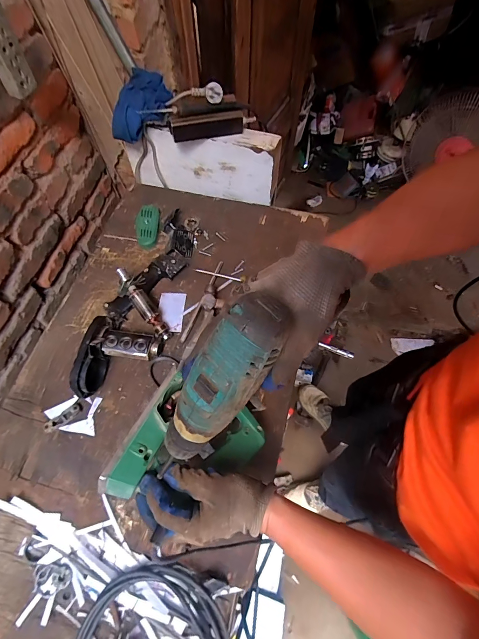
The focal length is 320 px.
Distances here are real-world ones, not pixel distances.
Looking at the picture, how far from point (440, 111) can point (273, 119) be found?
64.9 centimetres

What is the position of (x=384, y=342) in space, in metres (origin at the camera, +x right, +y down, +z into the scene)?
(0.665, 0.105, 1.454)

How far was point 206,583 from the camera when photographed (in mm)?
430

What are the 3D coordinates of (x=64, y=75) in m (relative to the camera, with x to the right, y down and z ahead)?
(-0.408, -0.567, 0.740)

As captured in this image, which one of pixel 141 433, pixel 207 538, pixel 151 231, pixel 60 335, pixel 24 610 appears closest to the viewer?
pixel 207 538

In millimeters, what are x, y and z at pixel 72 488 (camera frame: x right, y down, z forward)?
(-258, 261, 490)

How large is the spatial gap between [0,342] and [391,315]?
1.423m

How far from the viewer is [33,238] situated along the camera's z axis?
74.5 centimetres

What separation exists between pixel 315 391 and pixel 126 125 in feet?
3.553

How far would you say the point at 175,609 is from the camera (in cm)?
42.8

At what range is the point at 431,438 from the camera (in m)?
0.353

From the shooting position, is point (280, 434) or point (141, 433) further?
point (280, 434)

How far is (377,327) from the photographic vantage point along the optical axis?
1465mm

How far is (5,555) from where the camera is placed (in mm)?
462

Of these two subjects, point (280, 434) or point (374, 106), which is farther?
point (374, 106)

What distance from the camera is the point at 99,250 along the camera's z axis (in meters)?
0.687

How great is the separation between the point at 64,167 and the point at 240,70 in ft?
1.937

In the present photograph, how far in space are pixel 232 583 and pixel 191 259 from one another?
546 mm

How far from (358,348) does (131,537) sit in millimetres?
1194

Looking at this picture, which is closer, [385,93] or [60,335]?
[60,335]

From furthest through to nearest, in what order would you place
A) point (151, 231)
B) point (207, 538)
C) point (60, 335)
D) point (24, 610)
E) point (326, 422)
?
point (326, 422)
point (151, 231)
point (60, 335)
point (24, 610)
point (207, 538)

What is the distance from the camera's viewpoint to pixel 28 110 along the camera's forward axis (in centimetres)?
67.1

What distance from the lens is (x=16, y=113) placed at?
2.108 feet
